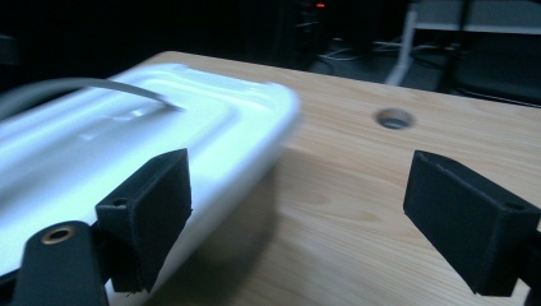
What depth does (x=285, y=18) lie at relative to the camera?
1426 mm

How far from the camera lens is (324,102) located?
417 millimetres

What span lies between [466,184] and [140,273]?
0.084 metres

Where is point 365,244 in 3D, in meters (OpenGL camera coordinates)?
(0.083, -0.080, -0.242)

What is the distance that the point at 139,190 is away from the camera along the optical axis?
66 mm

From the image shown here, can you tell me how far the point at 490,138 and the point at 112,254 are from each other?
0.388 meters

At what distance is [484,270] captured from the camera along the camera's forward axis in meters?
0.066

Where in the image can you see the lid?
(129, 134)

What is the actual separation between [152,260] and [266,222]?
0.208 metres

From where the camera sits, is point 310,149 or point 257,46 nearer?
point 310,149

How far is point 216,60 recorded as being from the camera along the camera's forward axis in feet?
1.942

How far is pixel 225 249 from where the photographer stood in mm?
255

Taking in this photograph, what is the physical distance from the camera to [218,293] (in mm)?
225

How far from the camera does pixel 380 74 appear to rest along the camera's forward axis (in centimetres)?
171.5

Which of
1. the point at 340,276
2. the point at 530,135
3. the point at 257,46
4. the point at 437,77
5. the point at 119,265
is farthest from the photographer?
the point at 437,77

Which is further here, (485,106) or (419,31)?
(419,31)

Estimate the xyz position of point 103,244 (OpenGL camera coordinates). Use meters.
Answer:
(-0.037, -0.021, -0.062)

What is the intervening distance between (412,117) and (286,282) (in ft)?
0.891
